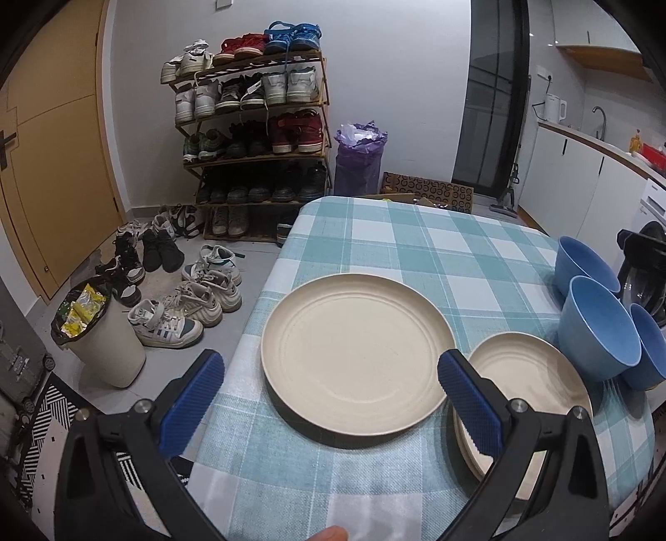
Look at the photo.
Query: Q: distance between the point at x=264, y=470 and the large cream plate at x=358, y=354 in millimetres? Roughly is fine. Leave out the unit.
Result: 149
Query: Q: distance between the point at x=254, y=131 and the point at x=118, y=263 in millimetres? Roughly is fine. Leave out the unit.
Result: 900
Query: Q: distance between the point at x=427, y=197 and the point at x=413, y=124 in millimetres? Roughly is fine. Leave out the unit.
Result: 372
